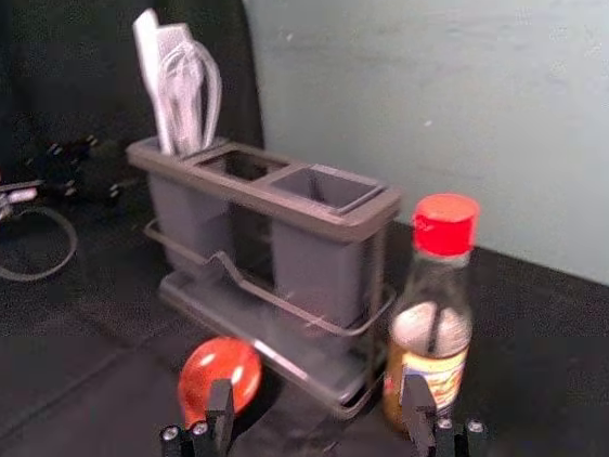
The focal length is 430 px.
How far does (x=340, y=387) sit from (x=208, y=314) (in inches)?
5.62

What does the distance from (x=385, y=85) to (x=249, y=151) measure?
557 mm

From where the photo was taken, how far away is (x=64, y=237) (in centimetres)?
54.8

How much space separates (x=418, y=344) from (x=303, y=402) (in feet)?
0.383

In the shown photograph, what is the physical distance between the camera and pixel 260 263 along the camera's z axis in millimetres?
506

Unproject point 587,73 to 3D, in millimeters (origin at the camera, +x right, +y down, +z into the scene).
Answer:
(407, -223, 625)

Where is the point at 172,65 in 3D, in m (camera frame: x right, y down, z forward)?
(-0.102, -0.126, 0.327)

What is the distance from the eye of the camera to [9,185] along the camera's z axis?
41.0 cm

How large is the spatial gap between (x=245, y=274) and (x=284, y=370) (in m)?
0.113

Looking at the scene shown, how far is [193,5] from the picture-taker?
0.880m

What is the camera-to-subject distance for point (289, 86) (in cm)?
95.8

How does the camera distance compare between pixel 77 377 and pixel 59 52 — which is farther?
pixel 59 52

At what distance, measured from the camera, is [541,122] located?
27.08 inches

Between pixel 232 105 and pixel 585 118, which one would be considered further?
pixel 232 105

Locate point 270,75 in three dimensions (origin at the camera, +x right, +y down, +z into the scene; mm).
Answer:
(-78, -351, 977)

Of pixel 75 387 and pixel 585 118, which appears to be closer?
pixel 75 387

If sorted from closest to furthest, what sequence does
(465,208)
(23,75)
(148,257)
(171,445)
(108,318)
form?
(171,445)
(465,208)
(108,318)
(148,257)
(23,75)

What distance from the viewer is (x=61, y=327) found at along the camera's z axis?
40.1 centimetres

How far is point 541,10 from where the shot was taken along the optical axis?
62.8 cm

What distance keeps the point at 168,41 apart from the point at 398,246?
1.088 ft

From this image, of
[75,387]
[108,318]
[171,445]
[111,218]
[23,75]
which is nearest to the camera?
[171,445]

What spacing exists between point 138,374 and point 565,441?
325mm

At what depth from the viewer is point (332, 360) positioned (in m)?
0.344
